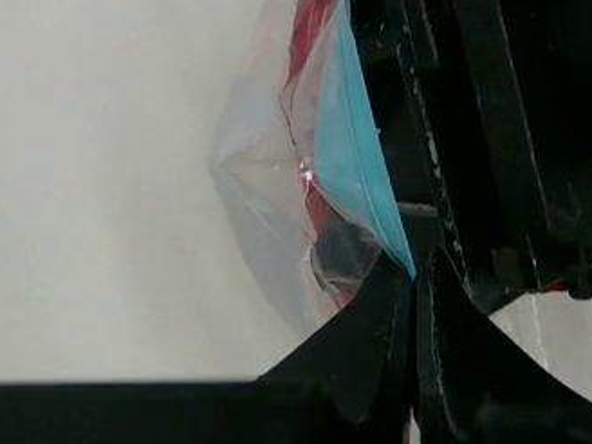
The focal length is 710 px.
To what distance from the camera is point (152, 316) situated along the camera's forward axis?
27.6 cm

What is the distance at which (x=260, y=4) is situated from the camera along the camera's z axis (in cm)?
31.7

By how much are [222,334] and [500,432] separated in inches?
9.56

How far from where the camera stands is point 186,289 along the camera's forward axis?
27.8cm

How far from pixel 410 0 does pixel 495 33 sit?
1.8cm

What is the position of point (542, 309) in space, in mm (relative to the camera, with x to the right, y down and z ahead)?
(95, 34, 263)

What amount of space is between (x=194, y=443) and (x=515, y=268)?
0.11 meters

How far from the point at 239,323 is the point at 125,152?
8.6cm

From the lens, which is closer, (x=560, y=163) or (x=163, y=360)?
(x=560, y=163)

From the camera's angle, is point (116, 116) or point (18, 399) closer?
point (18, 399)

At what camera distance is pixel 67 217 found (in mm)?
292

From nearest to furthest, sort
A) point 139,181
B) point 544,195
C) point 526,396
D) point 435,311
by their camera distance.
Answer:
point 526,396, point 435,311, point 544,195, point 139,181

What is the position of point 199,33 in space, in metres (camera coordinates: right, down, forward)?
(-0.041, -0.083, 0.314)

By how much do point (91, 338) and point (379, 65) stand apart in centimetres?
17.9

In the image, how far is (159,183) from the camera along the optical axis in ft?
0.96

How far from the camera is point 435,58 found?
0.419 feet

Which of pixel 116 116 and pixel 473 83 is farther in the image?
pixel 116 116

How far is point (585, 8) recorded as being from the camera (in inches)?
4.56

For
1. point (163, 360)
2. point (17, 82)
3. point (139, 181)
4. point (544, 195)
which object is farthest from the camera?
point (17, 82)

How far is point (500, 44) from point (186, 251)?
0.18 metres

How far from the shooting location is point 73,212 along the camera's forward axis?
29.2cm

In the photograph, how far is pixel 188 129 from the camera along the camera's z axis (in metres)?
0.30

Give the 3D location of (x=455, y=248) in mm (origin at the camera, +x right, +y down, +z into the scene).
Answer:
(31, 5, 133)
